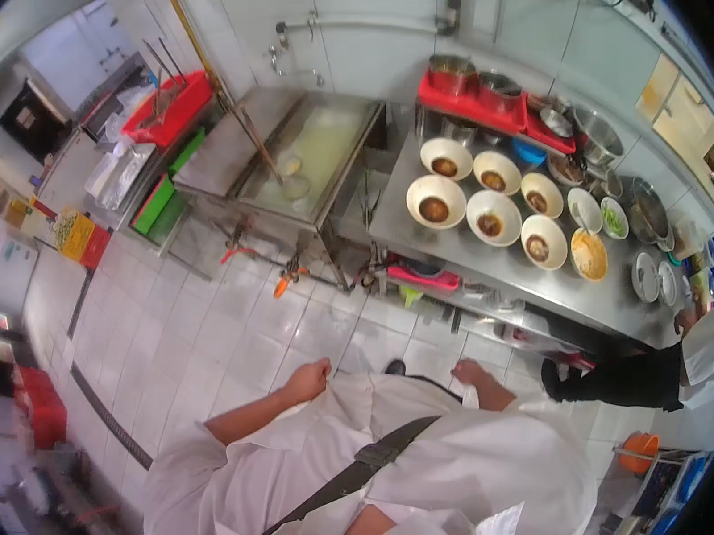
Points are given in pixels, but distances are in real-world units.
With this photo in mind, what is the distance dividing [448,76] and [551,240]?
565mm

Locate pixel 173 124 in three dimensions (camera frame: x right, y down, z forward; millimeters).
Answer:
(-796, -637, 888)

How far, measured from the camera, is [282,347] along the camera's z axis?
4.756ft

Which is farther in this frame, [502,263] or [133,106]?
[133,106]

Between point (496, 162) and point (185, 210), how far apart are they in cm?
136.2

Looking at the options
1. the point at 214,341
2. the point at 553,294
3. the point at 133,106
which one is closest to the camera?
the point at 553,294

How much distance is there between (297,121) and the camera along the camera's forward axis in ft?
3.18

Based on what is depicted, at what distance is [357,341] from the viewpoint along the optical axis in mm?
1423

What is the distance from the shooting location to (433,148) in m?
0.72

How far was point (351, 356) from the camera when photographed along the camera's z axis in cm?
139.7

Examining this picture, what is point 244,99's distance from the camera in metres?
1.04

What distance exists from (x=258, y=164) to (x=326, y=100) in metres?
0.38

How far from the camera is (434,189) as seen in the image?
0.70 metres

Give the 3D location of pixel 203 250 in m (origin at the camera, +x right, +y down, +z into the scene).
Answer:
(-1.012, -0.112, 1.611)

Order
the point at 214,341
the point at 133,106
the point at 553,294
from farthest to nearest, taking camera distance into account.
1. the point at 214,341
2. the point at 133,106
3. the point at 553,294

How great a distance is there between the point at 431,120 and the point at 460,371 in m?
0.75

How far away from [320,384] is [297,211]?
53.6 cm

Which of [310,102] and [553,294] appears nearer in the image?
[553,294]

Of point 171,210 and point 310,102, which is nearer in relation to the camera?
point 310,102

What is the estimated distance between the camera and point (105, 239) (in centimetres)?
185.9

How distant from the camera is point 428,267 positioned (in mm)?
900

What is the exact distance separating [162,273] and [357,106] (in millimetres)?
1644

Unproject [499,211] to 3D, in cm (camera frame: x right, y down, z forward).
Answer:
(38.5, -14.9, 66.1)
